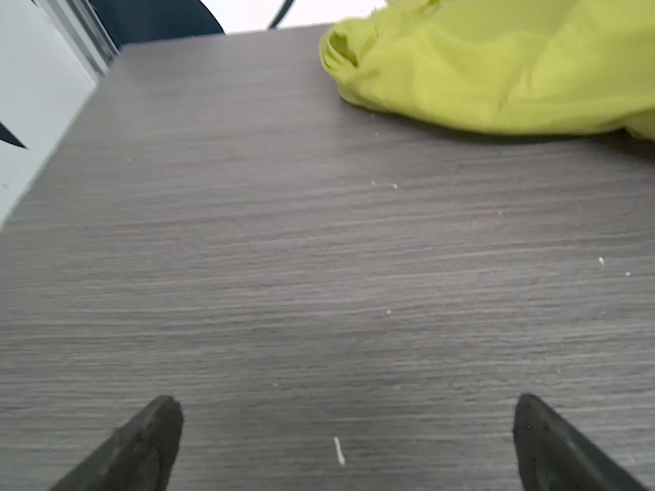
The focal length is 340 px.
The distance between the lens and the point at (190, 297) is 203 millimeters.
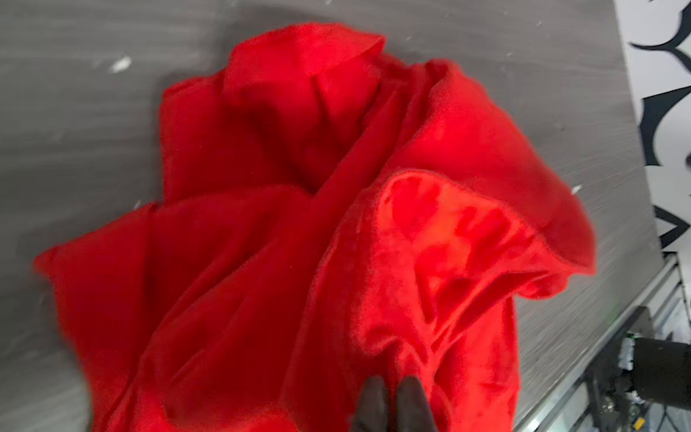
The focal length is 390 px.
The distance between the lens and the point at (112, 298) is 147 millimeters.
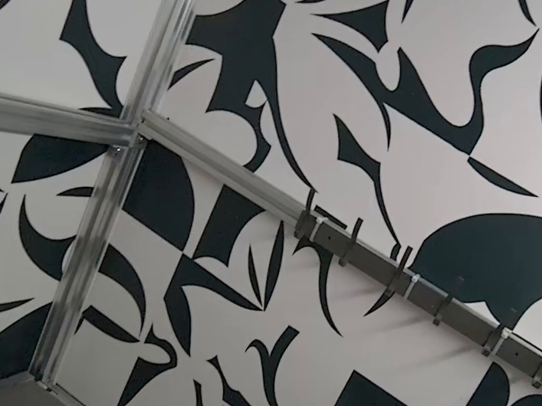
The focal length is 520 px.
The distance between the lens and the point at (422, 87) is 705 millimeters.
